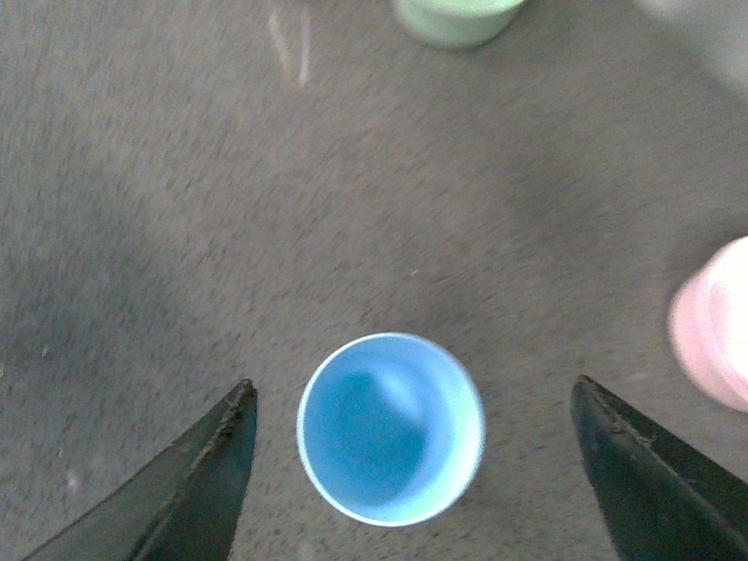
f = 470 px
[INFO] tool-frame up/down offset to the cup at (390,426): down: 13 cm
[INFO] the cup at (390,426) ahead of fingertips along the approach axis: 11 cm
